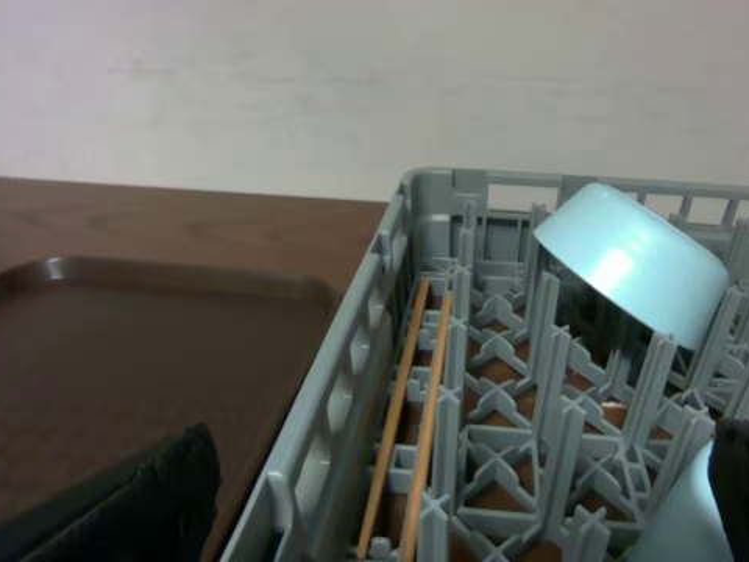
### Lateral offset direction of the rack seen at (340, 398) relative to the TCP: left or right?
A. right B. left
B

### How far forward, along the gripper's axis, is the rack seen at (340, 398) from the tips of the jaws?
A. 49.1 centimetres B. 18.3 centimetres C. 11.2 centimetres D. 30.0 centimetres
C

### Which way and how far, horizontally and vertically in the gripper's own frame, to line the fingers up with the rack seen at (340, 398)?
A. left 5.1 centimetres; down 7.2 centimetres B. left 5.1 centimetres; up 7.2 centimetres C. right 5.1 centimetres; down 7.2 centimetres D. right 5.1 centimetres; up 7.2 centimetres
A

